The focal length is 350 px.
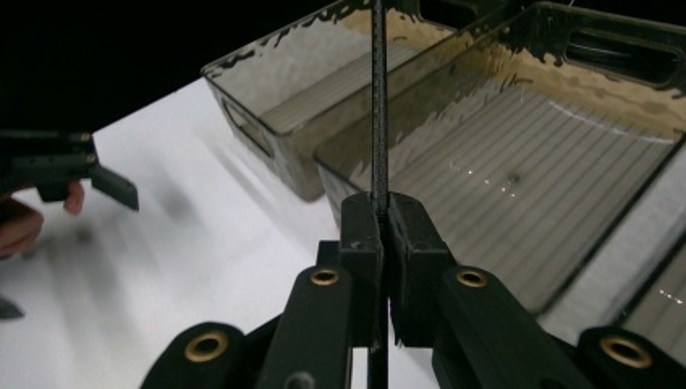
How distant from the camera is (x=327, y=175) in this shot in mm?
220

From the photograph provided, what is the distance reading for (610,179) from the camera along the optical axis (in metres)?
0.264

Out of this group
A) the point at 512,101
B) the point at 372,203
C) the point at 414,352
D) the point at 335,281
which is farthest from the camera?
the point at 512,101

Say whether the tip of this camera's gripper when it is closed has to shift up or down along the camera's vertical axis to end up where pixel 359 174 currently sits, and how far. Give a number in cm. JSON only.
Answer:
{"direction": "up", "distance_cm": 2.2}

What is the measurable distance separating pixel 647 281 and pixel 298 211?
0.226 meters

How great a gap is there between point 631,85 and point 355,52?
0.281 m

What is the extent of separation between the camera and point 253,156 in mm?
356

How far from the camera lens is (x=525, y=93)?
0.347 meters

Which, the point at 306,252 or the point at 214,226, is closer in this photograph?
the point at 306,252

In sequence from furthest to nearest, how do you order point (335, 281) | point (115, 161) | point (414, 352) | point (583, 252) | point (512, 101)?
point (115, 161) → point (512, 101) → point (583, 252) → point (414, 352) → point (335, 281)

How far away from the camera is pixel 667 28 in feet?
0.826

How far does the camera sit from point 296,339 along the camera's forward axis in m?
0.053

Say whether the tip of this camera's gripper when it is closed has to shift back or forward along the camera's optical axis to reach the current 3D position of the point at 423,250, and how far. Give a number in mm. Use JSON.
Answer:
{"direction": "back", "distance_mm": 41}

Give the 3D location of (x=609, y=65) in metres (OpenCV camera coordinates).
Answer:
(0.225, -0.109, 0.295)

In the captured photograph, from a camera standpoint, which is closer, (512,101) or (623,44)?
(623,44)

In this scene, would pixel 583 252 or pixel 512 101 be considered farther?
pixel 512 101

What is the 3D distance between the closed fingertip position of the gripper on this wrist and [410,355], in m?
0.135

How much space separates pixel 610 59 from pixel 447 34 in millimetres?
171

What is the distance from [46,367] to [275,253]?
0.178 metres

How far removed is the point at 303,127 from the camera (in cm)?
24.7

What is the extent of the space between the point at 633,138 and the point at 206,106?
0.439 meters

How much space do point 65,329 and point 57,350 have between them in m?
0.016

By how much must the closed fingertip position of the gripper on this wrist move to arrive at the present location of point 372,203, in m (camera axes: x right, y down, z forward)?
(-0.001, -0.004, -0.017)

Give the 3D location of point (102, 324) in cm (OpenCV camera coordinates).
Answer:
(-18.1, 9.8, 26.2)

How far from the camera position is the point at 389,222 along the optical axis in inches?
3.55

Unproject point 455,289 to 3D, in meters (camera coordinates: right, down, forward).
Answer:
(0.021, 0.018, 0.065)

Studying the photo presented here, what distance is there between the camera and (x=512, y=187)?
0.901 feet
